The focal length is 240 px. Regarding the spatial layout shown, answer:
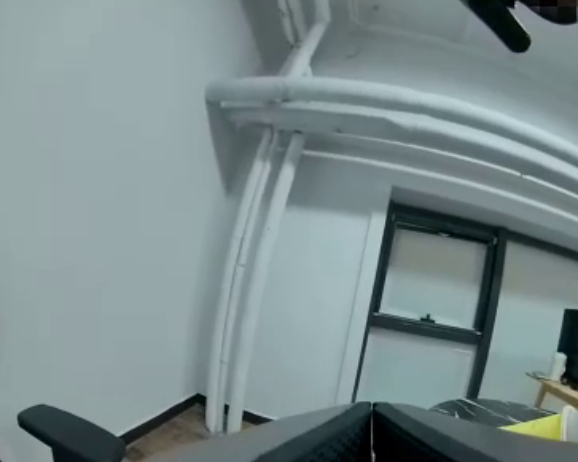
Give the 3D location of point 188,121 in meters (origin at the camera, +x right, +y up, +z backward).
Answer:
(-0.579, 0.618, -1.401)

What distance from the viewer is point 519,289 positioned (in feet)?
4.135

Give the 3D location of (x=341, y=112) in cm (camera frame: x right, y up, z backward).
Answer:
(26.4, 68.6, -135.2)

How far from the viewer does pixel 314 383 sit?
4.377 ft

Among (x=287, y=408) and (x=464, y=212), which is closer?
(x=287, y=408)

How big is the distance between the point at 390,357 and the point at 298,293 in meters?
0.840

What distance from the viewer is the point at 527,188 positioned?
1.178 meters

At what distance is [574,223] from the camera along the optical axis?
0.997m

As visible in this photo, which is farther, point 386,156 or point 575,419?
point 386,156

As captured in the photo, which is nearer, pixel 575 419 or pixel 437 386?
pixel 575 419

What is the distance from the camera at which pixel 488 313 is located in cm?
126.4

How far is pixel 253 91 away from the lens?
1.363m

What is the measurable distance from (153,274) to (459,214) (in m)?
2.017

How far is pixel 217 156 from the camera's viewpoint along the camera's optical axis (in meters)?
1.690

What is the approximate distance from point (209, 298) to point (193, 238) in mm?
437

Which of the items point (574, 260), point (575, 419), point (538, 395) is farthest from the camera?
point (574, 260)

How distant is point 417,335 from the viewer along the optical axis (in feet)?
4.752

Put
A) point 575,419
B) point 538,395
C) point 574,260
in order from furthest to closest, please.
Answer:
point 574,260, point 538,395, point 575,419

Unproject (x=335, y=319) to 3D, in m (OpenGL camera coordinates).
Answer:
(0.265, -0.537, -1.394)

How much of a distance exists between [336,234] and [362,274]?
0.303 meters

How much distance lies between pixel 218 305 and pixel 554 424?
1519 mm

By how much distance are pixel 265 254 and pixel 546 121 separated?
7.551 feet

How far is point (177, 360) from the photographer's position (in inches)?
57.16
